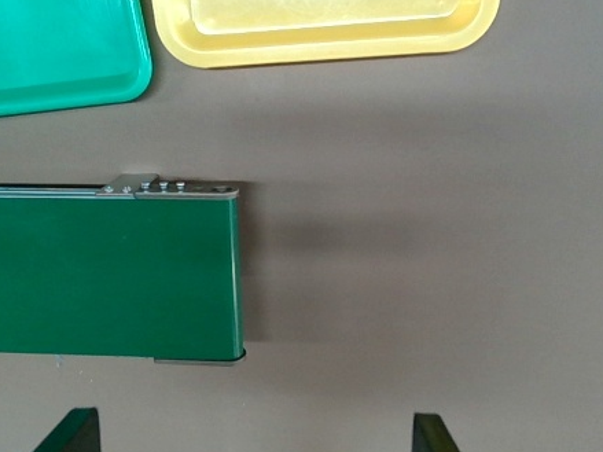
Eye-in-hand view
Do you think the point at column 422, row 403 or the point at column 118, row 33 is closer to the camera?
The point at column 118, row 33.
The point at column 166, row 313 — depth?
460 millimeters.
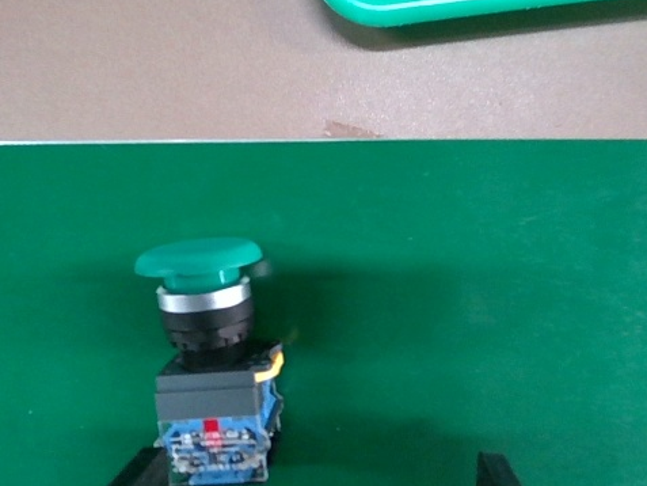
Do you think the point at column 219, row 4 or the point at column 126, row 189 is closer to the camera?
The point at column 126, row 189.
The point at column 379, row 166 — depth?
176 millimeters.
